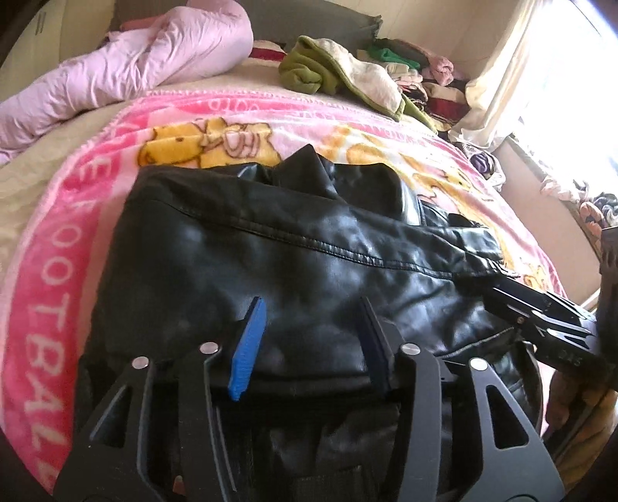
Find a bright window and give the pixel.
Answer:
[572, 77]

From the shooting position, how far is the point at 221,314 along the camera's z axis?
120 mm

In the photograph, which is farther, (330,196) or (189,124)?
(189,124)

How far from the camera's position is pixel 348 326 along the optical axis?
144 millimetres

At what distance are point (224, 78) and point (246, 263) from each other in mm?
803

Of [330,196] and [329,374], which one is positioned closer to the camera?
[329,374]

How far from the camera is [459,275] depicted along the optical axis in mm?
202

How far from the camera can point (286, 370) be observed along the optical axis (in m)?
0.114

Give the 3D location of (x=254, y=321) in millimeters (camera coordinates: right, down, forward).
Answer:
(-23, 32, 97)

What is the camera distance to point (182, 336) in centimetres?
10.3

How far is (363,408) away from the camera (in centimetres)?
12.9

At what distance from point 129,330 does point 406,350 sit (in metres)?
0.131

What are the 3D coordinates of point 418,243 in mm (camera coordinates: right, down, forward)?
(109, -3, 218)

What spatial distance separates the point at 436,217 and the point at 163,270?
1.087 ft

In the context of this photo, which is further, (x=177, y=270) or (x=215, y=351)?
(x=177, y=270)

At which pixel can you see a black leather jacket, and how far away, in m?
[294,254], 0.163 m

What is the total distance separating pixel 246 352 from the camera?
79 millimetres

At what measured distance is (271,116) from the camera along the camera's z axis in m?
0.398

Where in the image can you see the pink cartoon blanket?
(50, 247)

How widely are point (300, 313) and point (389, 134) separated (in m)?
0.553
